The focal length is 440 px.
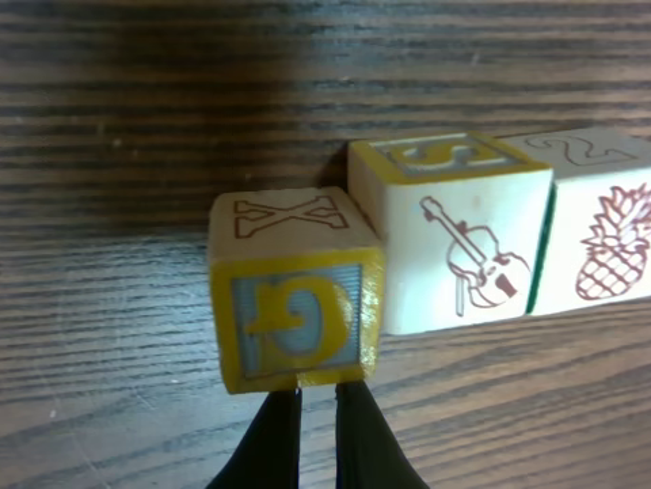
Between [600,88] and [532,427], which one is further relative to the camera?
[532,427]

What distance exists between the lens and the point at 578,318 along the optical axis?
134mm

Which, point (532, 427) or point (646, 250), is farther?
point (532, 427)

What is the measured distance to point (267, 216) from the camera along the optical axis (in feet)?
0.28

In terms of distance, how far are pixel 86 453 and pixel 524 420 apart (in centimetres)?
13.9

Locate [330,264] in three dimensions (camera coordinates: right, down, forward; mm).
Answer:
(1, 3, 72)

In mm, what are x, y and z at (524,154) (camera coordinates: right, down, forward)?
(37, -17, 84)

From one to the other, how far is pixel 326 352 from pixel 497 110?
6.6 cm

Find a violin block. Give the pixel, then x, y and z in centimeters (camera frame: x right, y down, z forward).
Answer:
(460, 238), at (2.3, -0.1, 7.7)

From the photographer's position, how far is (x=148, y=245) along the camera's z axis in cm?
9.8

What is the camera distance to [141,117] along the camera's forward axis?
0.281ft

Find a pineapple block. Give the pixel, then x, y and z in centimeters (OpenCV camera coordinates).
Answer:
(616, 223), at (5.3, -0.4, 8.2)

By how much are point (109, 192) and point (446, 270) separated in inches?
2.75

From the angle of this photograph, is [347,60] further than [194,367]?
No

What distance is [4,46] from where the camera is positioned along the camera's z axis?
0.249 ft

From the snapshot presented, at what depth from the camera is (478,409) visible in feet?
0.47

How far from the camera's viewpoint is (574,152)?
0.09 m

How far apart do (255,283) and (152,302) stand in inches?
1.79

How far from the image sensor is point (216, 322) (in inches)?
2.85
